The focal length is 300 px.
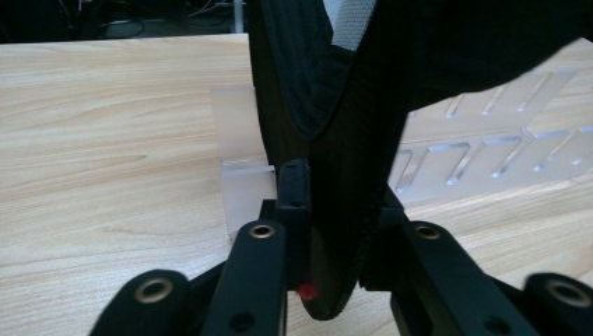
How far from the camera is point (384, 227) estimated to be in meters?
0.08

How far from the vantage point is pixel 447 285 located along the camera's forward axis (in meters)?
0.06
